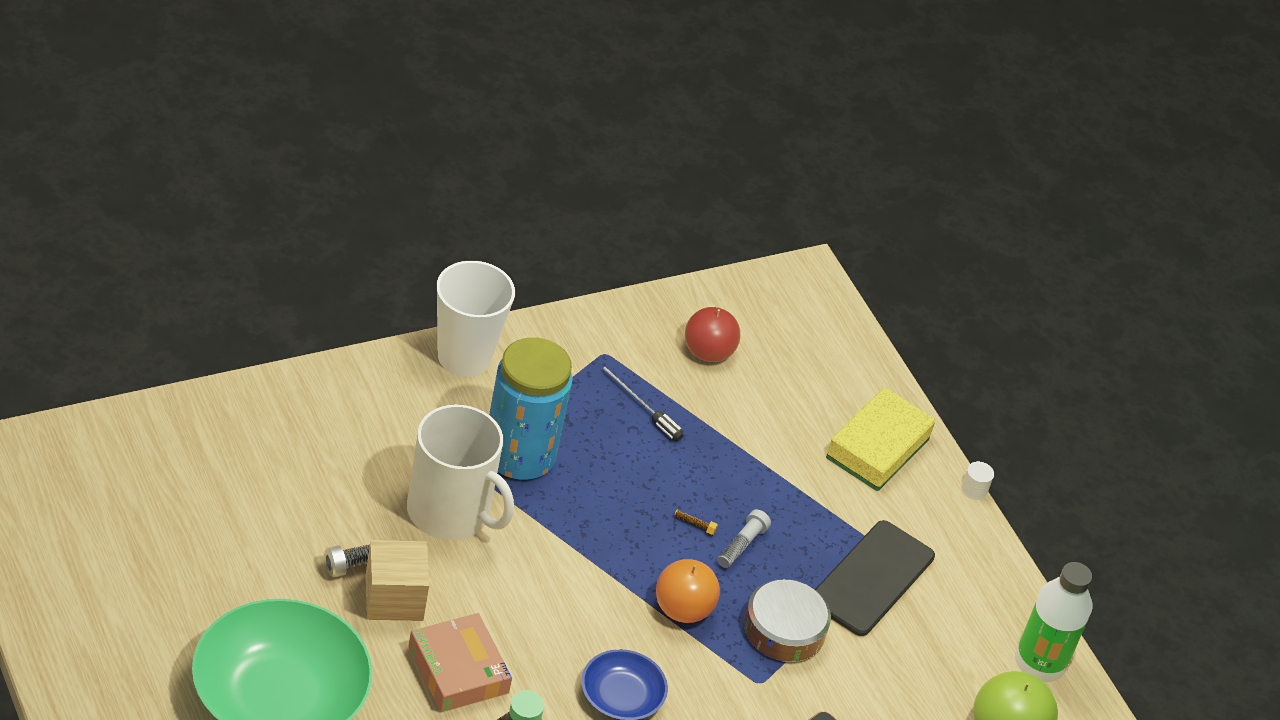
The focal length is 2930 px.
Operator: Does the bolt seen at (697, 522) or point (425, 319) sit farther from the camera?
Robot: That's point (425, 319).
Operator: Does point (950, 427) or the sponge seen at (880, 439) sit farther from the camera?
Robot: That's point (950, 427).
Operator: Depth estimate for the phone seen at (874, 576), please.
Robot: Approximately 10.0 ft.
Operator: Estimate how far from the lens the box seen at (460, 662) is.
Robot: Looks like 9.4 ft.
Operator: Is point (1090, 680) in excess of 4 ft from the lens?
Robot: yes
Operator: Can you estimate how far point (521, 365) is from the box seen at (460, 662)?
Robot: approx 1.0 ft
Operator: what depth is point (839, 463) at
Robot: About 10.3 ft.
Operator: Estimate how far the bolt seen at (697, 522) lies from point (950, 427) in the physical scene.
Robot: The distance is about 4.4 ft.
